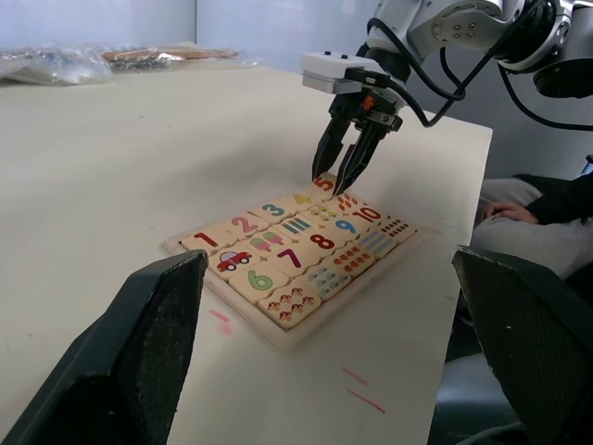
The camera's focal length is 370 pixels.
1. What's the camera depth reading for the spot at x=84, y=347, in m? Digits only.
0.06
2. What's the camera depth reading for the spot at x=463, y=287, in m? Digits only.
0.10
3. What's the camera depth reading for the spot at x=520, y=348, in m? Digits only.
0.07
